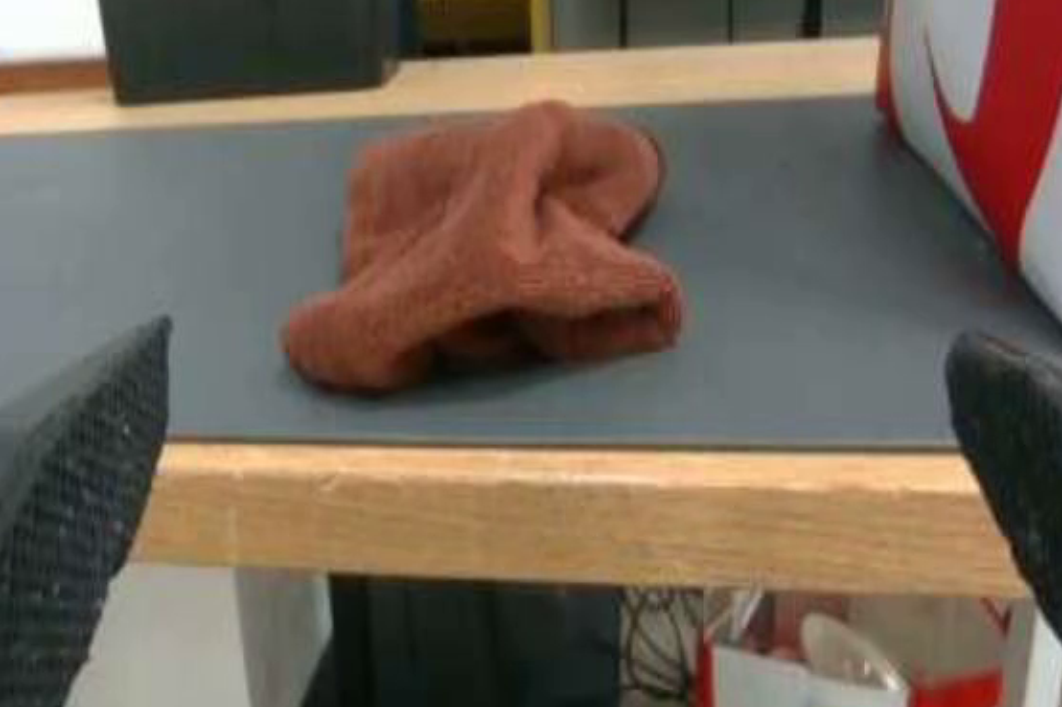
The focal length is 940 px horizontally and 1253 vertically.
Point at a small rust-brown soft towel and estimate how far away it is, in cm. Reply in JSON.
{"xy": [489, 261], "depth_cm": 25.4}
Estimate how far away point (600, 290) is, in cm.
26.4
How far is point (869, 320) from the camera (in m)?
0.287
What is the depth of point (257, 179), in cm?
51.2
